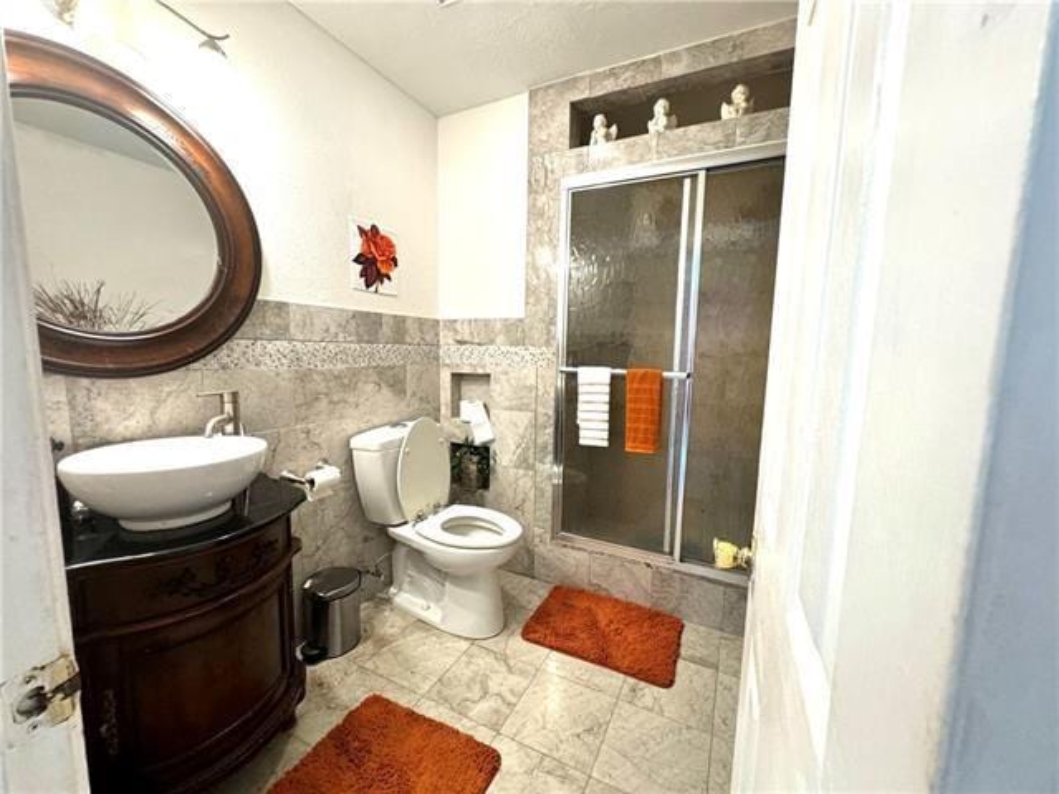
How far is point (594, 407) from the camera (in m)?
2.035
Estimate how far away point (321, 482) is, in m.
1.453
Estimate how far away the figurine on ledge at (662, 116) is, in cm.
183.0
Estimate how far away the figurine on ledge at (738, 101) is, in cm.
170.8
